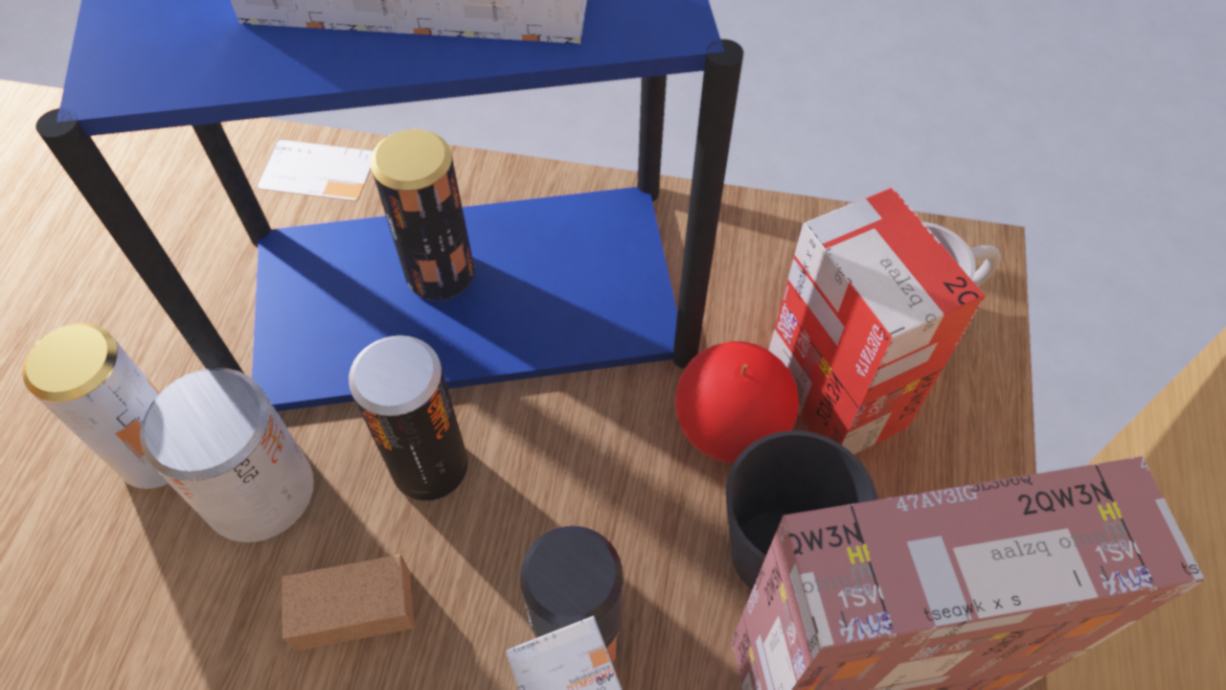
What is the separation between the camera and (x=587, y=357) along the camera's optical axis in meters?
0.701

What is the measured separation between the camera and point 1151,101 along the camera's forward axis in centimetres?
205.8

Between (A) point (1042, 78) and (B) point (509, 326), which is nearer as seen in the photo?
(B) point (509, 326)

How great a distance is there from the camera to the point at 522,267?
74.3cm

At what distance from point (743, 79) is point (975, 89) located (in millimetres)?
500

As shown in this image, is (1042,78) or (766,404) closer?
(766,404)

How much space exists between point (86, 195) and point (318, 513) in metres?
0.265

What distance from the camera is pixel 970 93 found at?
2.068 metres

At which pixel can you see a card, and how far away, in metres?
(317,170), 0.808 metres

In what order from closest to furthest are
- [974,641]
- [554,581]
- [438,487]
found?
[974,641] < [554,581] < [438,487]

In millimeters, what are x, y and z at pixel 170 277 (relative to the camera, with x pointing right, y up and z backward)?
(-248, 38, -538)

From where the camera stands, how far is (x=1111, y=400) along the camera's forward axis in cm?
167.6

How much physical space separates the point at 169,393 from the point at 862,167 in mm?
1634

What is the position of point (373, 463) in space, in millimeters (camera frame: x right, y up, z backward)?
(-167, -82, -668)

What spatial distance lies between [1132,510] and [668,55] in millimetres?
298

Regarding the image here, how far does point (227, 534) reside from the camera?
62.4cm

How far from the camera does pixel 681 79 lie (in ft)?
6.851

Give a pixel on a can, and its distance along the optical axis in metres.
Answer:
[96, 396], 0.555 metres

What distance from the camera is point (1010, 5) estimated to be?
2.218 meters
